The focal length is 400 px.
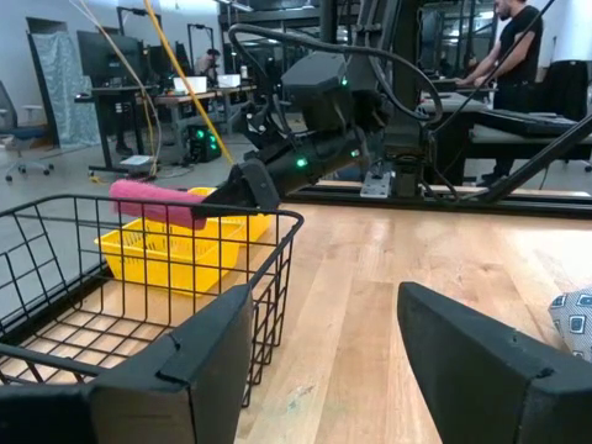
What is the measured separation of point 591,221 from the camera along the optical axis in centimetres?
67.6

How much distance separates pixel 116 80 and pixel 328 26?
11.735 ft

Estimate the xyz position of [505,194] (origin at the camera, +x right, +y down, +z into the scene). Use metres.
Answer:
(0.374, -0.049, 0.717)

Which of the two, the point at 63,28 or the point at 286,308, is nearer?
the point at 286,308

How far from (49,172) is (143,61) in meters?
1.64

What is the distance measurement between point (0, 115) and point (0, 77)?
54.7 centimetres

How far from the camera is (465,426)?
7.4 cm

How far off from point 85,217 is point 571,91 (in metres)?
4.35

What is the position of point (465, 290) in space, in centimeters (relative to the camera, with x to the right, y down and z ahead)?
(20.3, 8.2, 47.9)

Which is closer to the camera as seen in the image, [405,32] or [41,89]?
[405,32]

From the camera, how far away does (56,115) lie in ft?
17.21

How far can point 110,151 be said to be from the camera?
4.63 metres

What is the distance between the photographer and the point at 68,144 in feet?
17.61

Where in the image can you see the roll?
(156, 202)

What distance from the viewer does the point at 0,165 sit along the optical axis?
15.078 feet

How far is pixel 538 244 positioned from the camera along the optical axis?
59.6 centimetres

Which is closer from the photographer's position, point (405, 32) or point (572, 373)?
point (572, 373)

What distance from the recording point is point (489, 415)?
0.07m
